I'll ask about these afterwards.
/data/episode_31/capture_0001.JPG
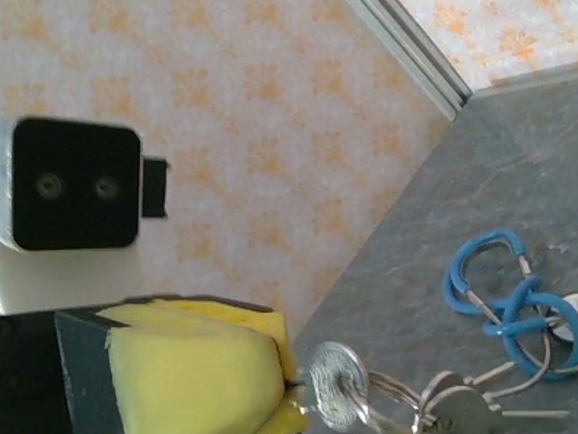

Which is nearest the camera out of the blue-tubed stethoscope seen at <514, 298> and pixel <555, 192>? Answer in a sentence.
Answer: Pretty sure it's the blue-tubed stethoscope seen at <514, 298>.
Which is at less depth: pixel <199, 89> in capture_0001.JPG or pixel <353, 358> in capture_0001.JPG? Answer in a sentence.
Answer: I'd say pixel <353, 358> in capture_0001.JPG.
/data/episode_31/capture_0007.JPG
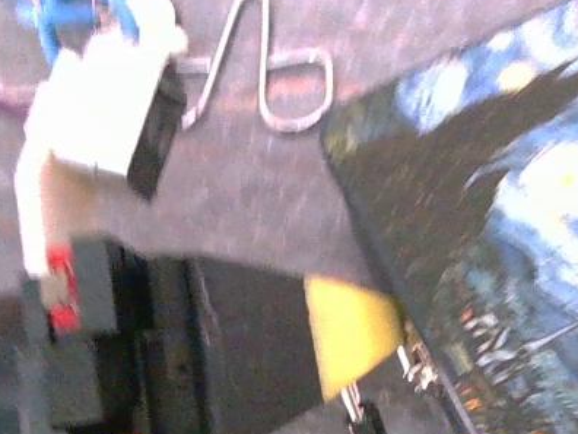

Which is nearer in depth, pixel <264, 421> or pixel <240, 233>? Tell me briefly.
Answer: Going with pixel <264, 421>.
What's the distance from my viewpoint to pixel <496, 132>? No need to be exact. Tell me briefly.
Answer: Estimated at 18 centimeters.
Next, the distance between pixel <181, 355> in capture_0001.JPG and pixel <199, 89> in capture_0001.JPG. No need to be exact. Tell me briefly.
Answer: Roughly 63 centimeters.
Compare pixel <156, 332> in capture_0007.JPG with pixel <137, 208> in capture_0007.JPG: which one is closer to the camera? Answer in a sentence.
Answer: Pixel <156, 332> in capture_0007.JPG is closer to the camera.
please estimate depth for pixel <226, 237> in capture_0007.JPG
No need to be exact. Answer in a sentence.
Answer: The depth is 27 centimeters.
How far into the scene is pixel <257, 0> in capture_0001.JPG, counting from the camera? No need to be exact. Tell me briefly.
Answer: Depth: 74 centimeters.
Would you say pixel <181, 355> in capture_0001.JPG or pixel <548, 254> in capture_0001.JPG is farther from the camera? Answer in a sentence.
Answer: That would be pixel <548, 254> in capture_0001.JPG.
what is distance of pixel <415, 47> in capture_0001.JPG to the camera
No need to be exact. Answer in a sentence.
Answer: It's roughly 80 centimeters from the lens.
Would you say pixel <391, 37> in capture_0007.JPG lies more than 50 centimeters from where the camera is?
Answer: No.
